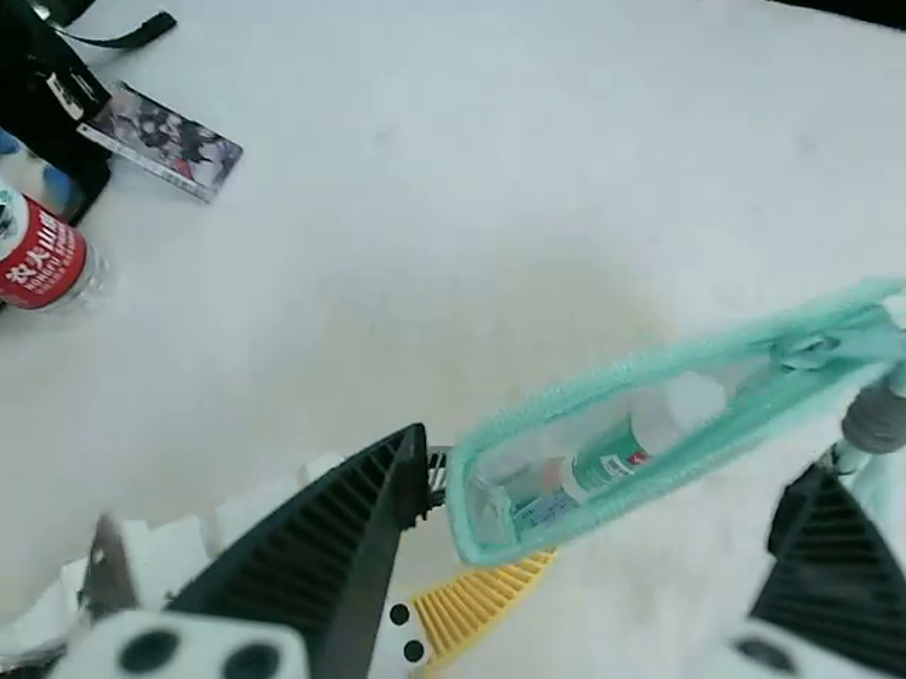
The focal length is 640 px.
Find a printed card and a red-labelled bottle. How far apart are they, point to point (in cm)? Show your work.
Printed card: pixel (162, 137), depth ≈ 45.3 cm
Red-labelled bottle: pixel (36, 260), depth ≈ 38.6 cm
Gap across the image ≈ 10.5 cm
Depth gap = 45.3 - 38.6 = 6.7 cm
Straight-line distance = √(gap across the image² + depth gap²) = √(10.5² + 6.7²) = 12.5 cm
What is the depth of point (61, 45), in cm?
42.7
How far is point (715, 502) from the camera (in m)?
0.314
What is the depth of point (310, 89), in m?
0.469
